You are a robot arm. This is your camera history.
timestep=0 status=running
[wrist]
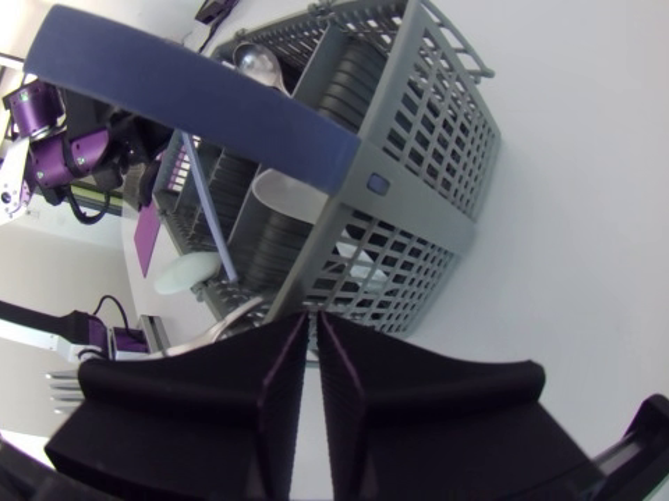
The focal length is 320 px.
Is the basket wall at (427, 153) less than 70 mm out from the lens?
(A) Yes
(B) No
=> B
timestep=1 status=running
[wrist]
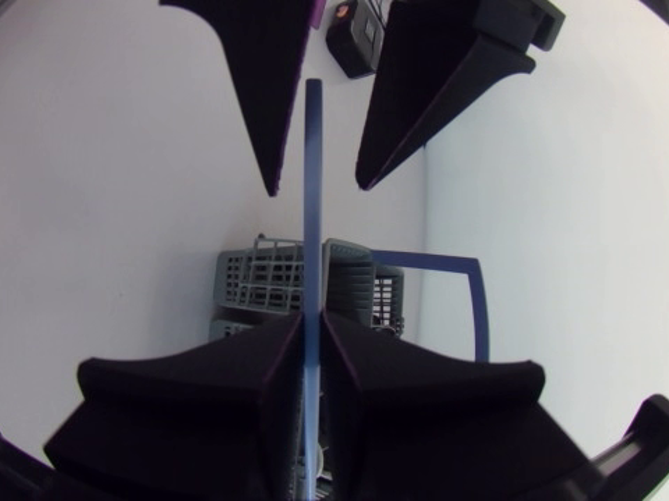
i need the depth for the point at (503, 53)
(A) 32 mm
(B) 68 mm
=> B
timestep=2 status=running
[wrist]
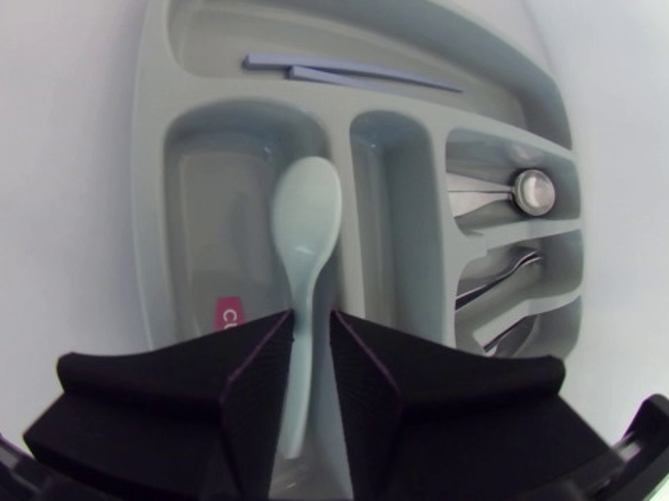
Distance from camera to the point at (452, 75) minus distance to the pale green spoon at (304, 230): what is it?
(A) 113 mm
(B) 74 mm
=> A
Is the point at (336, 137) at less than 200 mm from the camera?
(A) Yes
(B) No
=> A
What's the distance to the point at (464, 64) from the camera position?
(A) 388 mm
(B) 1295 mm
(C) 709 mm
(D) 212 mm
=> D
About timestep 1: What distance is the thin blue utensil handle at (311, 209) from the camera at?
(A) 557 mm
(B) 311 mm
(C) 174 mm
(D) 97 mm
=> D
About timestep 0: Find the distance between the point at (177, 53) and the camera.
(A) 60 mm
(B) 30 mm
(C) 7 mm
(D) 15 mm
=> A
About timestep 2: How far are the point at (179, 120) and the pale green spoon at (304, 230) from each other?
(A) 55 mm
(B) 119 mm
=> A
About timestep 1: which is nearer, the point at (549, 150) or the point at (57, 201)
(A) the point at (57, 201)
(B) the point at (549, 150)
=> A
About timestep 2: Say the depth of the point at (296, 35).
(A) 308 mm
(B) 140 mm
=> B
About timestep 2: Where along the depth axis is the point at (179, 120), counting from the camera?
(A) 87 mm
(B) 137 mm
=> A
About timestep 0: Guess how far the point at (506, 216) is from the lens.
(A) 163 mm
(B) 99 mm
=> A
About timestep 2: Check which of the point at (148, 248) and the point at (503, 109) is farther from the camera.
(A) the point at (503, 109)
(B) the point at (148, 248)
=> A
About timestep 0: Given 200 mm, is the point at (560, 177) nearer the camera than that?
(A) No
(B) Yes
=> B
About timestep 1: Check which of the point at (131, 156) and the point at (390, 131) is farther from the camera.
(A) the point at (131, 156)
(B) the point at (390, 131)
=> A
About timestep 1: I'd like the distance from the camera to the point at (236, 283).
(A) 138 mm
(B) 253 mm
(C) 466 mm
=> B
